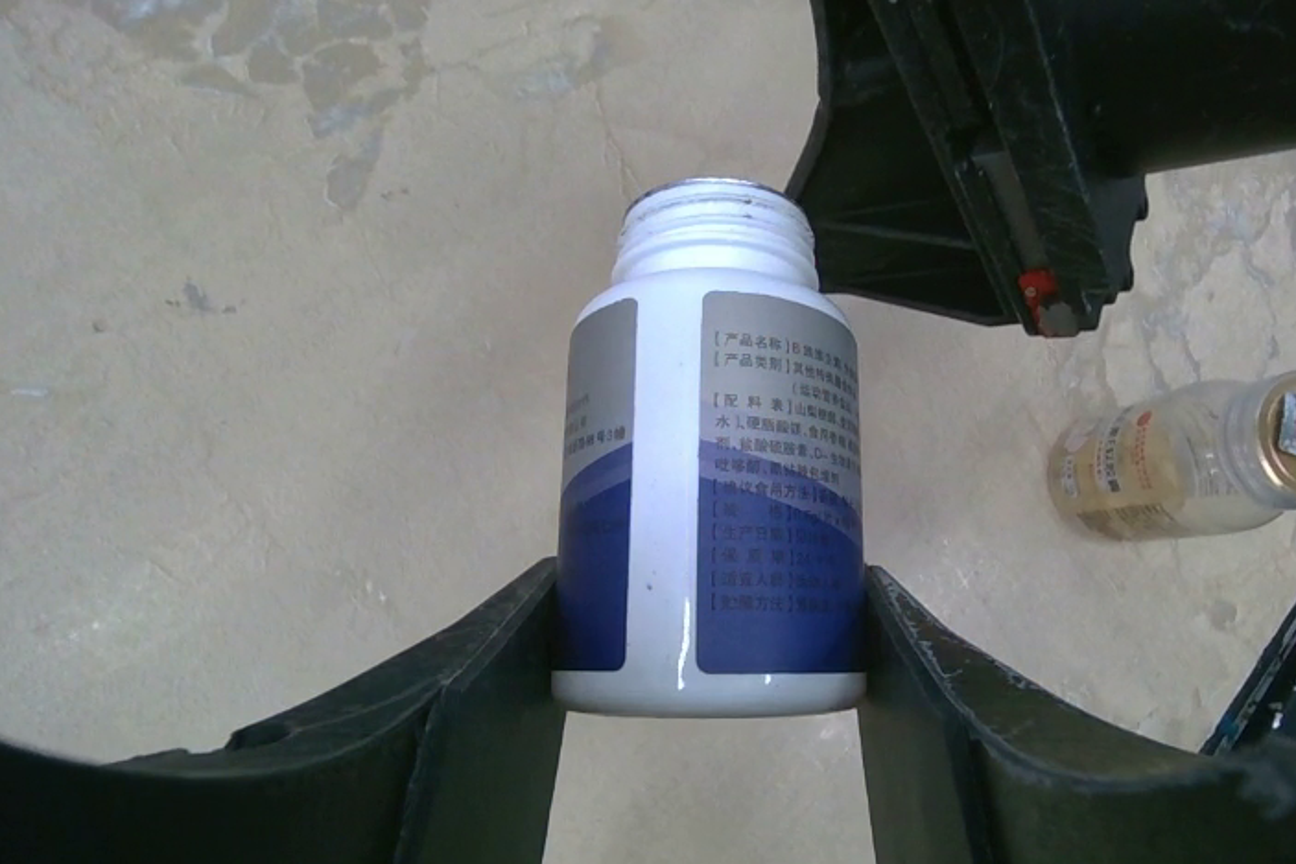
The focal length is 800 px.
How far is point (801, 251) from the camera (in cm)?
13.4
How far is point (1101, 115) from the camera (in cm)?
13.0
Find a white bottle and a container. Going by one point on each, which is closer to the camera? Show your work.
White bottle: pixel (708, 594), depth ≈ 10.8 cm
Container: pixel (1230, 452), depth ≈ 23.1 cm
Comparison: 10.8 < 23.1
Closer: white bottle
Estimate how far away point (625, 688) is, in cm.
10.7
